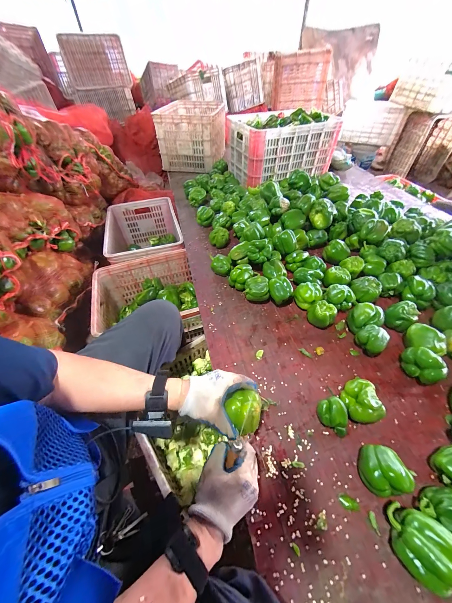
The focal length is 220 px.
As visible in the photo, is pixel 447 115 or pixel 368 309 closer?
pixel 368 309

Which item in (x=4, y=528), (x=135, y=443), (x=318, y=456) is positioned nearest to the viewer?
(x=4, y=528)

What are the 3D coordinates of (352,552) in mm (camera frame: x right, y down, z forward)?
(208, 411, 368)

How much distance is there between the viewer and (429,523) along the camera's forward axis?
1.130 feet

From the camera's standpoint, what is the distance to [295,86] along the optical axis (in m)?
1.267

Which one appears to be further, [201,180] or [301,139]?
[201,180]

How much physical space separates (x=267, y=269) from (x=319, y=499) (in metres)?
0.558

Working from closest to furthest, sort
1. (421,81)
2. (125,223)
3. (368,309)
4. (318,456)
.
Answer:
(318,456)
(368,309)
(125,223)
(421,81)

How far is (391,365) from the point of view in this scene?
568 mm

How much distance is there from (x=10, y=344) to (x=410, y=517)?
0.642 metres

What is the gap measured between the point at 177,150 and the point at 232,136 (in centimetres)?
36.8

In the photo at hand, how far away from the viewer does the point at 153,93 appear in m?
1.935

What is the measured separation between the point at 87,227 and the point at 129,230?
0.333 metres

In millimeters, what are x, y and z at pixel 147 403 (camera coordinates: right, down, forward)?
(-131, 169, 375)

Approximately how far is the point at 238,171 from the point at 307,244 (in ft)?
2.104

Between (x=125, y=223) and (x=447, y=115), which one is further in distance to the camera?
(x=447, y=115)

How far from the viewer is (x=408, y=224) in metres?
0.740

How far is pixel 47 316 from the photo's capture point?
0.782 metres

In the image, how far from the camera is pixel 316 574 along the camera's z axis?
0.353 m

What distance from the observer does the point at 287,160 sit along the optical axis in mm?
1074

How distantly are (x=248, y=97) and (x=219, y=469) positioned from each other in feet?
7.672

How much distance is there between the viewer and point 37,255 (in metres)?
0.819

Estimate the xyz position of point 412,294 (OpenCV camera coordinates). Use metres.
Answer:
(0.540, -0.021, 0.651)
